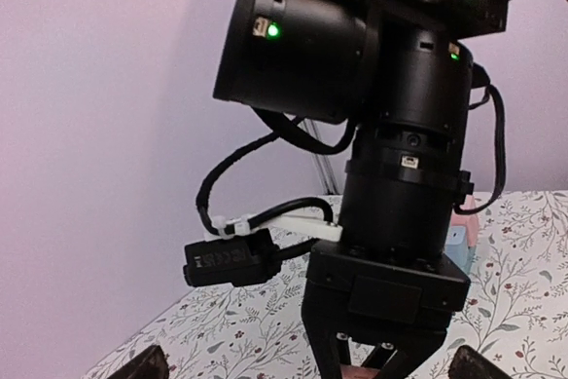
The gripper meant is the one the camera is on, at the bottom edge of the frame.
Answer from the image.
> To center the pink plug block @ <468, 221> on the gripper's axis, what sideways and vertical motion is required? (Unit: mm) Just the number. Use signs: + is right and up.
(225, -123)
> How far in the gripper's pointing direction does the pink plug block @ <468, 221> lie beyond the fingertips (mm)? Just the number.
319
